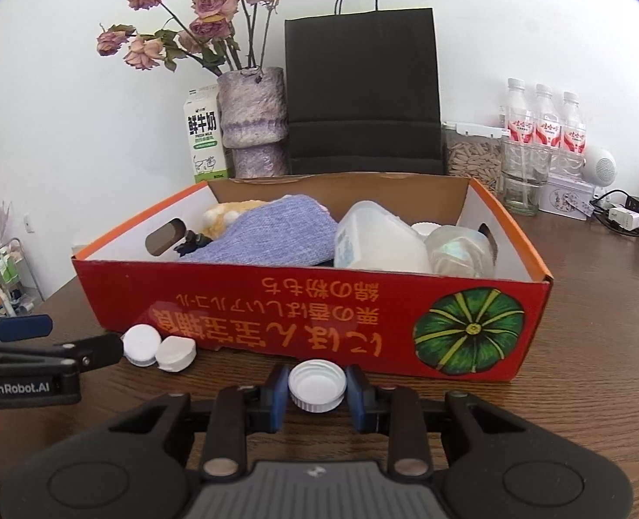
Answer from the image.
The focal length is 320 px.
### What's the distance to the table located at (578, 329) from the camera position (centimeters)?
19.1 centimeters

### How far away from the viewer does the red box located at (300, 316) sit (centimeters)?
17.0 centimeters

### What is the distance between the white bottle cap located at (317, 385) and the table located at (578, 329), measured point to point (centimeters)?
21.8 centimeters

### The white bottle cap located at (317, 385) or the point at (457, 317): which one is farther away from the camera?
The point at (457, 317)

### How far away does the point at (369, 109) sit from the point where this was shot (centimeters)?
48.3 centimeters

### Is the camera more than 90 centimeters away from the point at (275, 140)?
No

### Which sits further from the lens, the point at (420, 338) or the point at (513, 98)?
The point at (513, 98)

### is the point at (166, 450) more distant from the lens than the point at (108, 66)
No

